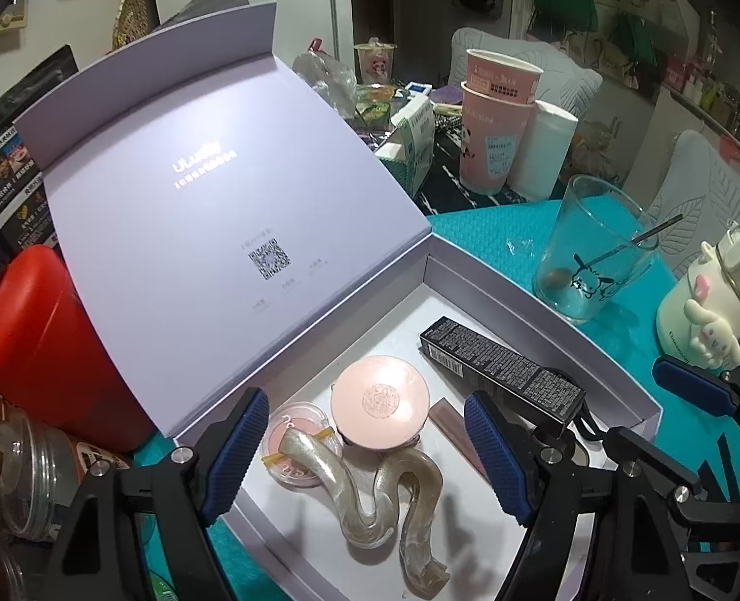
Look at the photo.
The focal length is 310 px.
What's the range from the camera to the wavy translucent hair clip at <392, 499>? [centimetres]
Approximately 13.5 centimetres.
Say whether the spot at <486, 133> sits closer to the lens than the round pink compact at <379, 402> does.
No.
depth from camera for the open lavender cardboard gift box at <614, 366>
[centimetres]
Approximately 15.7 centimetres.
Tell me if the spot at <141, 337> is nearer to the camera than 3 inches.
No.
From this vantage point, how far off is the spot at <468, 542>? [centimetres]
Approximately 14.4 centimetres.
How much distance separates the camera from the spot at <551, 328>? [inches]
Approximately 7.4 inches.
